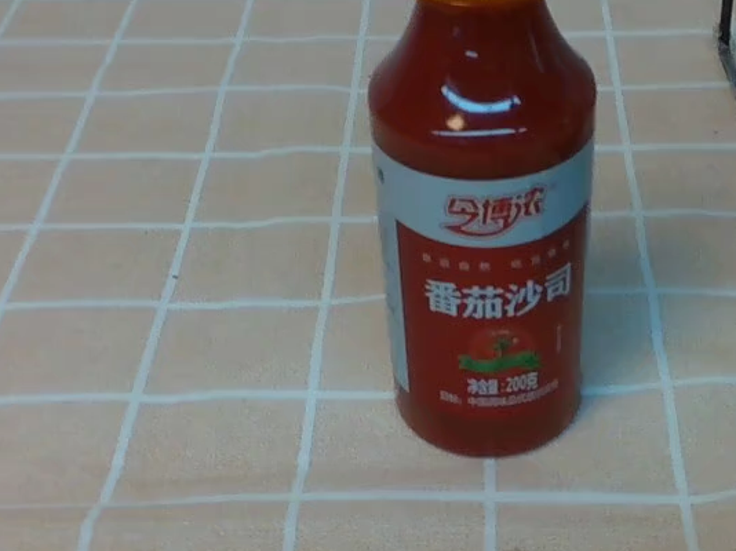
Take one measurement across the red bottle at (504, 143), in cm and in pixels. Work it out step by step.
Physical span ≈ 4.7 cm
Edges: (374, 143), (591, 143)
Span in pixels = 591 - 374 = 217 px
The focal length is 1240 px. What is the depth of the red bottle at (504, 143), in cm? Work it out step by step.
Depth = focal length · physical span / span in pixels = 1240 · 4.7 / 217 = 26.9 cm
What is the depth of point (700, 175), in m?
0.410
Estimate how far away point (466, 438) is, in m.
0.313
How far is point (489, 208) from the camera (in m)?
0.263
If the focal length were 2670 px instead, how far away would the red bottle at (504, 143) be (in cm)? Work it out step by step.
Depth = focal length · physical span / span in pixels = 2670 · 4.7 / 217 = 57.8 cm
